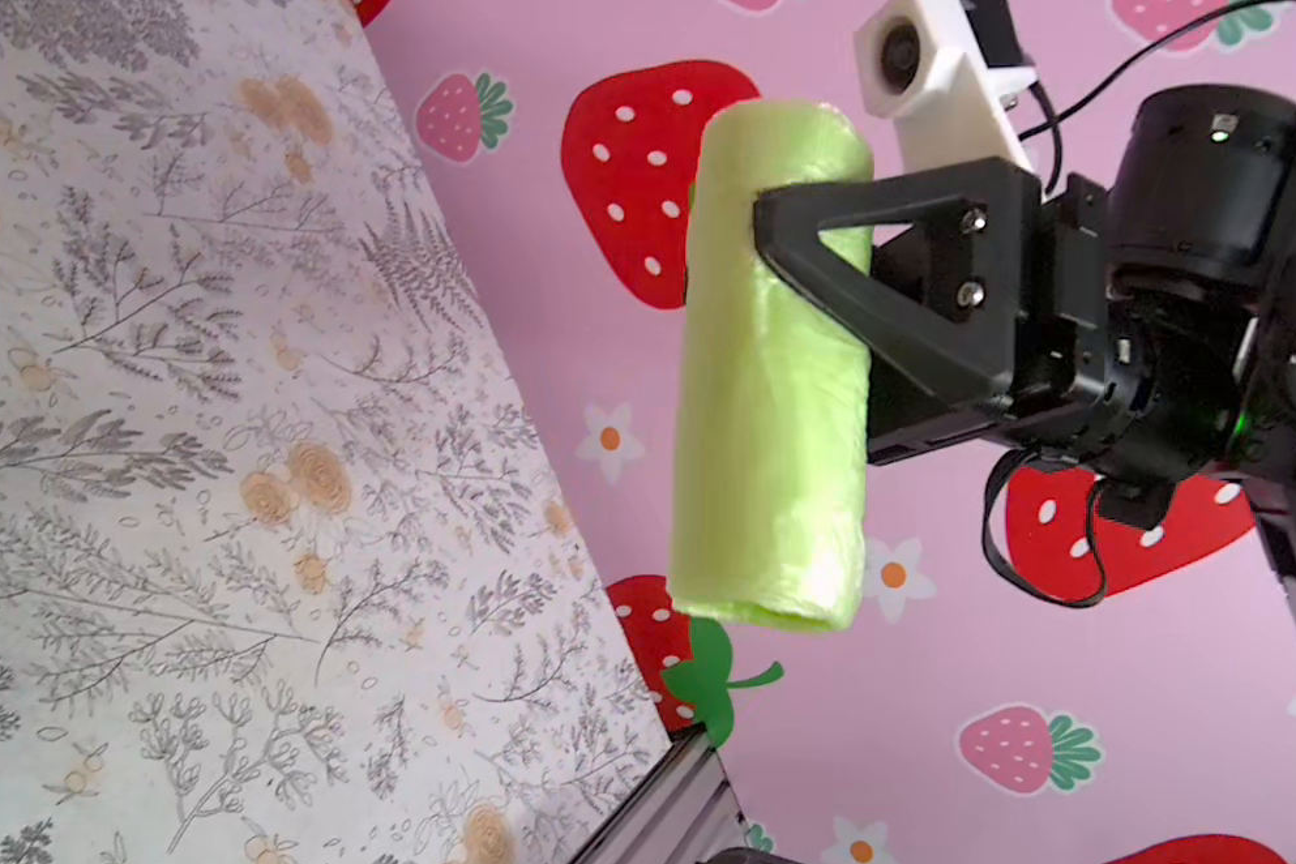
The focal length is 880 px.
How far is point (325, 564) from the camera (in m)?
0.436
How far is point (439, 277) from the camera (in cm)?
63.7
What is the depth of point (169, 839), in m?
0.319
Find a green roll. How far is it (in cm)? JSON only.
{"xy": [771, 362], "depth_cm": 23.6}
